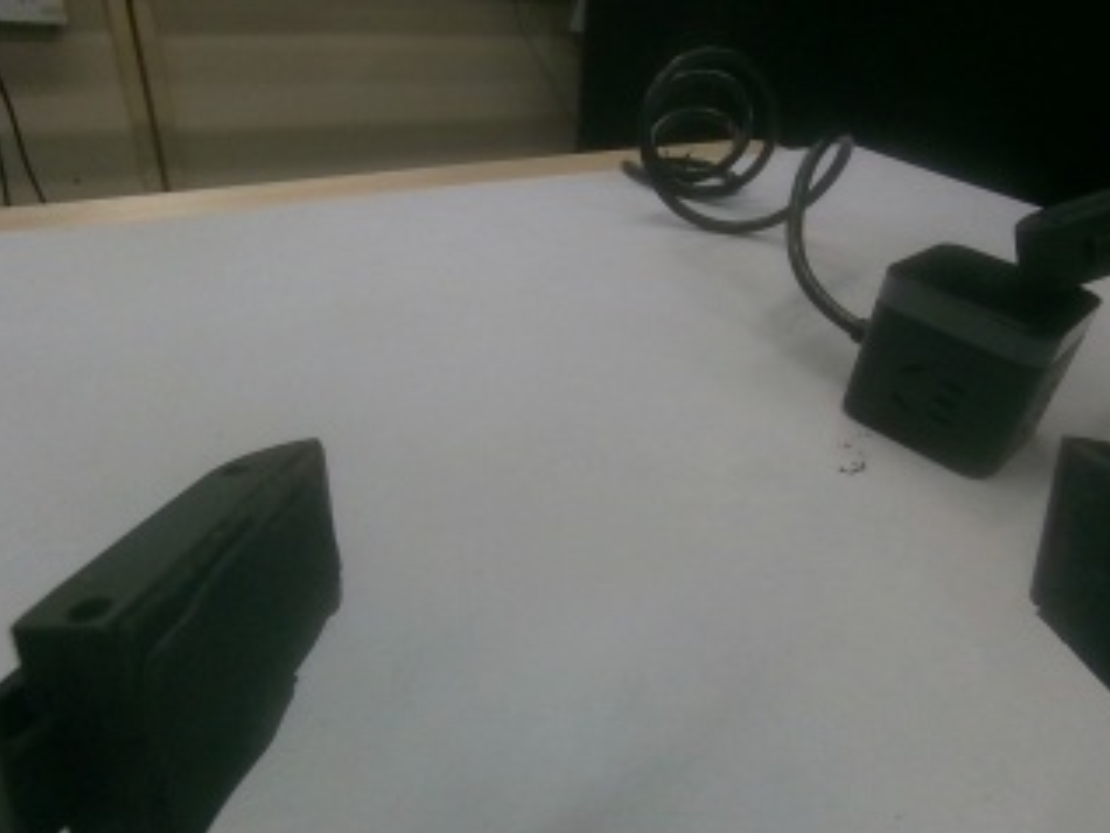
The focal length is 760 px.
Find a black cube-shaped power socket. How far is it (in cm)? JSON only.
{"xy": [971, 337], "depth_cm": 24.1}
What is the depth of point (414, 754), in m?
0.153
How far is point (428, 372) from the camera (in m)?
0.274
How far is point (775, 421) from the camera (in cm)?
27.5
